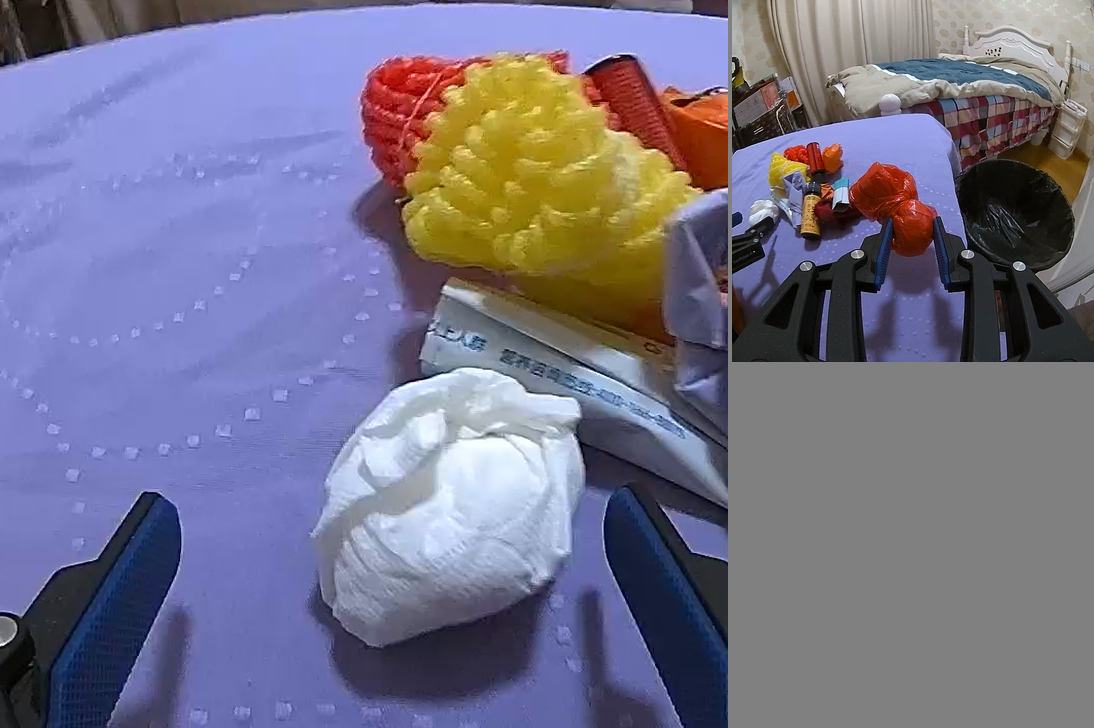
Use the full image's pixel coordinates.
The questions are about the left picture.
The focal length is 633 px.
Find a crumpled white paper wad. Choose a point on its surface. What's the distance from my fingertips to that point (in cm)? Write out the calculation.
Where the fingertips would meet: at (388, 498), depth ≈ 13.1 cm
Crumpled white paper wad: at (450, 504), depth ≈ 10.4 cm
Ahead = object depth − fingertip depth = 10.4 − 13.1 = -2.7 cm
Right of the fingertips ≈ 1.1 cm
Down from the fingertips ≈ -0.6 cm
Total distance = √(ahead² + right² + down²) = √((-2.7)² + 1.1² + (-0.6)²) = 3.0 cm
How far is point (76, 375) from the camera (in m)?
0.170
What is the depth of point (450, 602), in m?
0.100
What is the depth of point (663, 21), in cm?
32.3
